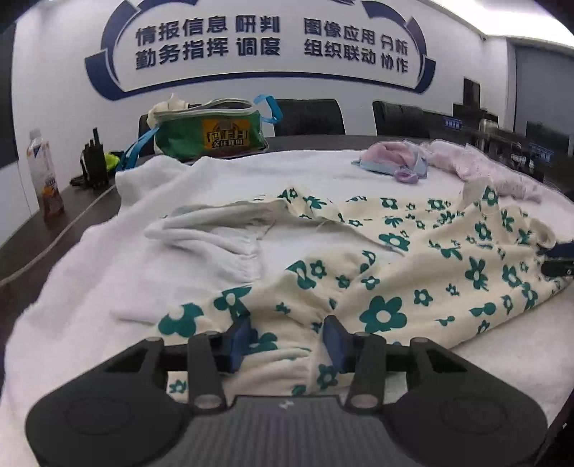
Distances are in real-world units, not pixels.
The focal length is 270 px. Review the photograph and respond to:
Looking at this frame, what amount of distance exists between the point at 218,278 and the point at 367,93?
3.17 meters

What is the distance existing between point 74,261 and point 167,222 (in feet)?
0.36

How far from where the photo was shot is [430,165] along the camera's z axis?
0.60 meters

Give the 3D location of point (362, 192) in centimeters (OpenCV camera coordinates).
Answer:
(11.9, -10.9, 40.7)

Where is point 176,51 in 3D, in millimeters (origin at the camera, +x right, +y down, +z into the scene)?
(-1044, -1950, 1774)

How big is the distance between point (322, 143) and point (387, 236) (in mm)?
712

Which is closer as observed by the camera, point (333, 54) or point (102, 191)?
point (102, 191)

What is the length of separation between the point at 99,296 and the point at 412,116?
6.985 ft

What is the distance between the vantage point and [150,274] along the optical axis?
22.4 centimetres

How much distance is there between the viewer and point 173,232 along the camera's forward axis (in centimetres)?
24.8

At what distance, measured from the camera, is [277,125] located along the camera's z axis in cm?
158.9

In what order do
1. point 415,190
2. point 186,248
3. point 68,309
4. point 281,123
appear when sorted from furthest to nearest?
point 281,123
point 415,190
point 186,248
point 68,309

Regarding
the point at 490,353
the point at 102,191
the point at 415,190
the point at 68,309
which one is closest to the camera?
the point at 490,353

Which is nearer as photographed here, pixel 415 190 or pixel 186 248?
pixel 186 248

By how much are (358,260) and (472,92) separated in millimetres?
4540

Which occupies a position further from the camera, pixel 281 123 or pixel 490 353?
pixel 281 123

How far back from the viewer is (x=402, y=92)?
2.62 m

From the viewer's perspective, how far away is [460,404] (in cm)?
5.0

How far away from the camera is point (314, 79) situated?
2327 mm

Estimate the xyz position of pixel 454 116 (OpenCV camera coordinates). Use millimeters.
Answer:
(2038, -1756, 2444)

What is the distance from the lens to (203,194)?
0.41m

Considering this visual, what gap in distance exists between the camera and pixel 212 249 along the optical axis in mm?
236

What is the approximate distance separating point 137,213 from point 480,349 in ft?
1.25
